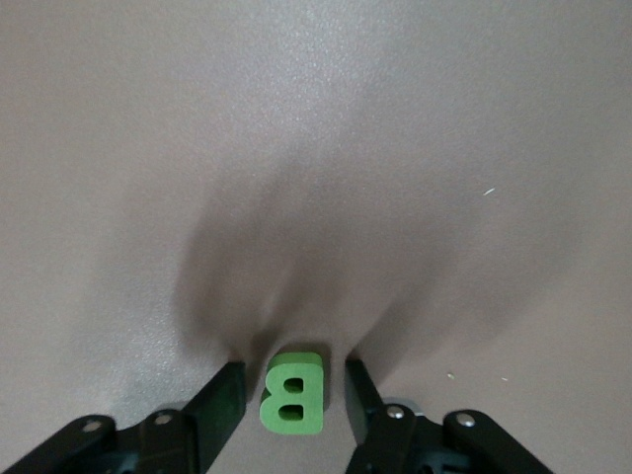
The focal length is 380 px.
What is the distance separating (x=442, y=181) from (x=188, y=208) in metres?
0.094

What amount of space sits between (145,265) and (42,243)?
38 mm

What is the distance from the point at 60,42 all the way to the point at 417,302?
0.511 feet

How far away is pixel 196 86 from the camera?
13.1 centimetres

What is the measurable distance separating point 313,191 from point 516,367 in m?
0.110

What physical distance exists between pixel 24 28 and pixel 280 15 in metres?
0.085

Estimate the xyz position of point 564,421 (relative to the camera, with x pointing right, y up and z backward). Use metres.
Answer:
(0.105, -0.078, -0.161)

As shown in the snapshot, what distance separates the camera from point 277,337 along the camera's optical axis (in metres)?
0.150

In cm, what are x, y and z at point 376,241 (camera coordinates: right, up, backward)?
(2.2, -0.1, -14.3)

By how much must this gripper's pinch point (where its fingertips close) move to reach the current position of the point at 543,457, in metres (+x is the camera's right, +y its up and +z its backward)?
(0.108, -0.035, 0.000)

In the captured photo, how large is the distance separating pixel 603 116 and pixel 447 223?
0.067m

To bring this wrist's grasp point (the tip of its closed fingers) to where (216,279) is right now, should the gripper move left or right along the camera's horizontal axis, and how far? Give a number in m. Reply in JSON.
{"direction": "left", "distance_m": 0.028}

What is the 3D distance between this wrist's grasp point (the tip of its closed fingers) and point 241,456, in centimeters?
3.9

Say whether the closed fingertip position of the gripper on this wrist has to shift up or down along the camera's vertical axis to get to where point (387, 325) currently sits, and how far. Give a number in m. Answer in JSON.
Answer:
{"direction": "up", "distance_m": 0.026}

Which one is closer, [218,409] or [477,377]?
[218,409]

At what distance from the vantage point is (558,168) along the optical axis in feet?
0.459

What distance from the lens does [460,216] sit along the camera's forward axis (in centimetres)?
14.2

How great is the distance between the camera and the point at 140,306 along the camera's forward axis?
146mm

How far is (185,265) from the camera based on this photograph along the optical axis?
0.469 ft

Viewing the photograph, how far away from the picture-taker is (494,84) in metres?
0.134

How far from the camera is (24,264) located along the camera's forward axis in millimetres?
141

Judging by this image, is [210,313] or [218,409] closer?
[218,409]

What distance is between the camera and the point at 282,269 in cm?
14.4

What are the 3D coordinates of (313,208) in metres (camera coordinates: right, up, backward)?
(-0.002, 0.011, -0.140)
